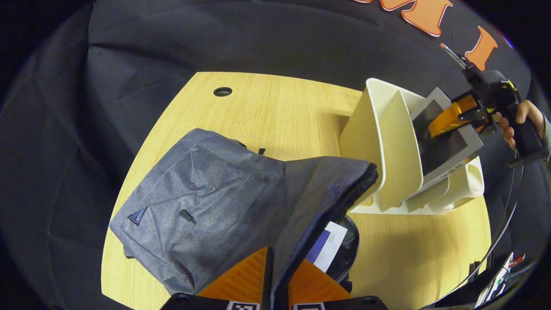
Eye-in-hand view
Depth of the spot at [394, 120] from the viewer? No need to be exact. Reply in plain English.
That's 36 centimetres.
Which is the more faraway one, the spot at [138, 53] or the spot at [235, 148]? Reply in plain English.
The farther one is the spot at [138, 53].
Could you figure out which of the spot at [321, 129] and the spot at [235, 286] is farther away? Reply in plain English.
The farther one is the spot at [321, 129].
Pick the nearer of the spot at [274, 268] and the spot at [255, 201]. Reply in plain English.
Should be the spot at [274, 268].
Please compute the straight-line distance between the spot at [321, 129] and the spot at [255, 201]. No need to be exact. Reply in plain English.
My estimate is 30 centimetres.
